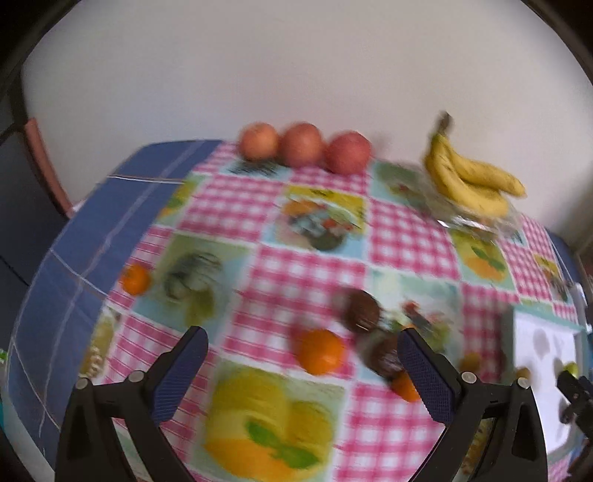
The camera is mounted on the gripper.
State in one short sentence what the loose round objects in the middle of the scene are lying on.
They are lying on a pink and white checkered cloth printed with fruit pictures.
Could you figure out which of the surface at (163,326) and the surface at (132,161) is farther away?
surface at (132,161)
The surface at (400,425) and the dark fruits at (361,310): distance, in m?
0.116
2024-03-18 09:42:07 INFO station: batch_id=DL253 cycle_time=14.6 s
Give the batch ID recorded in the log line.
DL253
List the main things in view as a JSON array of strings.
["bananas", "three reddish round fruits", "orange round fruits", "dark brown round fruits", "clear plastic container", "checkered cloth with fruit pictures", "dark blue surface", "white tray", "black gripper fingers"]
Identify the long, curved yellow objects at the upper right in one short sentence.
They are bananas.
